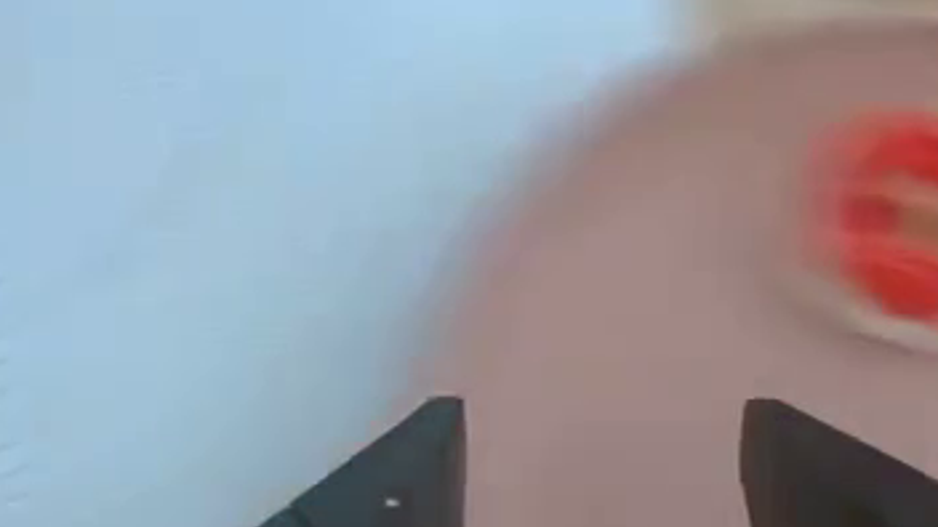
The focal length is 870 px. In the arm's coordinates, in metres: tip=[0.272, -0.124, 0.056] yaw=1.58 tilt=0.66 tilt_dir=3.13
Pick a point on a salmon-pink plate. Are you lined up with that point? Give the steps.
Salmon-pink plate: pixel (627, 323)
Spot straight below the gripper: (583, 482)
Error right in the image ≈ 0.010 m
Error up in the image ≈ 0.033 m
Image right, in the arm's axes = (cos(yaw), sin(yaw)) = (cos(1.58), sin(1.58)) = (-0.009, 1.000)
Image up, in the arm's axes = (-sin(yaw), cos(yaw)) = (-1.000, -0.009)
Move = error right · image right + error up · image up = 0.010 · (-0.009, 1.000) + 0.033 · (-1.000, -0.009) = (-0.033, 0.010) m
Target = tip + move = (0.272, -0.124) + (-0.033, 0.010) = (0.239, -0.114) m
Length of the move = √((-0.033)² + 0.010²) = 0.034 m
Lined up (within 0.02 m)? 0.034 ≥ 0.02, so no
